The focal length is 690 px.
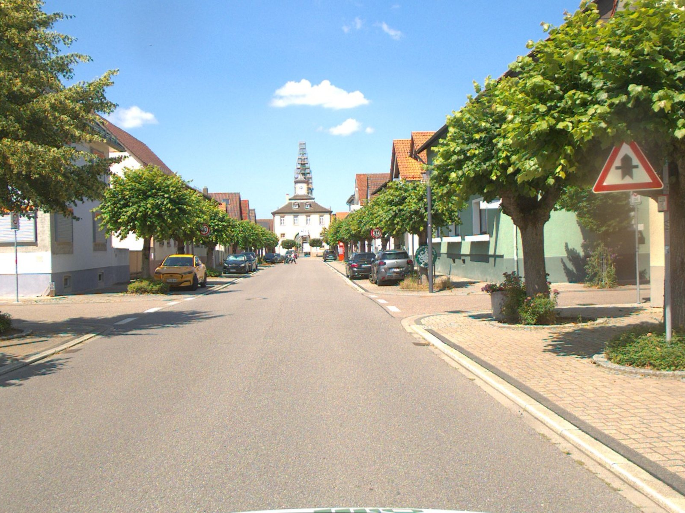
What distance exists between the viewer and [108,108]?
14.2 m

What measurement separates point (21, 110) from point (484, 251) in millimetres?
21891

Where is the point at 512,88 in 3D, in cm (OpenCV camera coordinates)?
(222, -210, 907)

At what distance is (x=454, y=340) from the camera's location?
40.9ft

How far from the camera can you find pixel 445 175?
47.1 ft

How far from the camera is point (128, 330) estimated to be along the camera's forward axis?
48.4 ft

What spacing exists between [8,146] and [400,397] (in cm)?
937

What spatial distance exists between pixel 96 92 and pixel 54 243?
15004 millimetres

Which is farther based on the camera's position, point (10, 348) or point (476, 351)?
point (10, 348)

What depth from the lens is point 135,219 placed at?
2757cm

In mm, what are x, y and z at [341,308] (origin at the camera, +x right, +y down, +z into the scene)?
(-23, 1350, 19053)

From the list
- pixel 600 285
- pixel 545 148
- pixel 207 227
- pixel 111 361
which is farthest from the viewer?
pixel 207 227

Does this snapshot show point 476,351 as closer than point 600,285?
Yes

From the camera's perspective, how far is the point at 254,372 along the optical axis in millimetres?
8901

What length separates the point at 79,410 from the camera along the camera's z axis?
22.9 feet

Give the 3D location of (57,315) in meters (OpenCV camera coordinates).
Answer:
(-7.96, 1.57, 19.18)

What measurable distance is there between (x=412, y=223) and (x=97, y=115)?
15.3m

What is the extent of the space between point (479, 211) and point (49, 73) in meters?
22.9

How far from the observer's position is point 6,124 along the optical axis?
1221 centimetres

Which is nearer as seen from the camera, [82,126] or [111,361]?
[111,361]

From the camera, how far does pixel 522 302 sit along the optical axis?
14446 mm

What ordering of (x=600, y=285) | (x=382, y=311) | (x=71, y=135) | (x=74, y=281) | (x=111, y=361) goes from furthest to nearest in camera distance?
(x=74, y=281), (x=600, y=285), (x=382, y=311), (x=71, y=135), (x=111, y=361)

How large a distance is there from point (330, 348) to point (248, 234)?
54969mm
